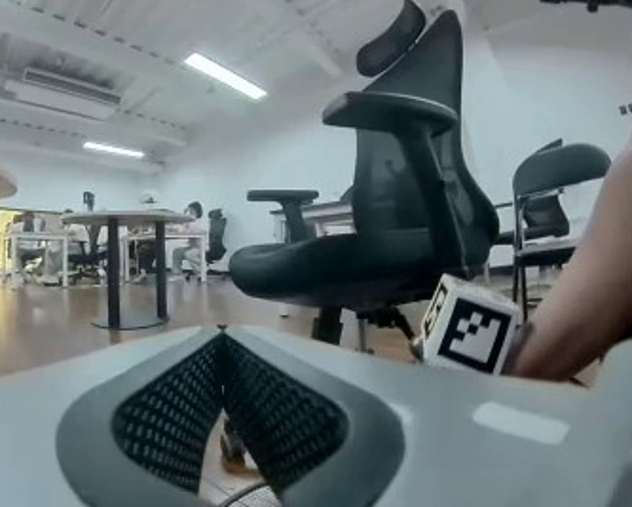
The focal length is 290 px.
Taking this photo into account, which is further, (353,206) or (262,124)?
(262,124)

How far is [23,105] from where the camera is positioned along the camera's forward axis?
6.505 ft

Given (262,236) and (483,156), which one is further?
(262,236)

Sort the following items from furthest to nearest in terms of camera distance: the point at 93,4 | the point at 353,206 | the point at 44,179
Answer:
the point at 44,179, the point at 93,4, the point at 353,206

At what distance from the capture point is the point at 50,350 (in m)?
0.974

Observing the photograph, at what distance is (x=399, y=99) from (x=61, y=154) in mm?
5133

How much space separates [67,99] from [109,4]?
4.666 feet

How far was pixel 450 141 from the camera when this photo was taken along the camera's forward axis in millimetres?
586

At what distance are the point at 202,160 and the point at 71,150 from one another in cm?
228.0

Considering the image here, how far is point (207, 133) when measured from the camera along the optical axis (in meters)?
4.150

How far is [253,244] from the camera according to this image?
4.030 metres

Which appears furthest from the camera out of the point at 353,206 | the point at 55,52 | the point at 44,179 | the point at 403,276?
the point at 44,179

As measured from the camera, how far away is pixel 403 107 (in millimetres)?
360

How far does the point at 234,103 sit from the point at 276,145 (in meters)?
0.905

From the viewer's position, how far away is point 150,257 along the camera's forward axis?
3.645 meters

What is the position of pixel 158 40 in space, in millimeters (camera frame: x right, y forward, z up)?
(-1542, 2140, 2221)

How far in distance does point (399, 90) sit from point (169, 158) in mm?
4853

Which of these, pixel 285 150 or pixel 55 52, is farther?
pixel 285 150

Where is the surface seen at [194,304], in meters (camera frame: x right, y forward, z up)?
(-0.971, 2.246, -0.456)

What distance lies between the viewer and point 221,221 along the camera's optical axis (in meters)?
4.124

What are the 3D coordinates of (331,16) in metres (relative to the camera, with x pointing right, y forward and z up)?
(0.316, 2.401, 2.391)

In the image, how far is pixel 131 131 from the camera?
141.12 inches

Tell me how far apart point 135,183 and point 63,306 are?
3.178 meters
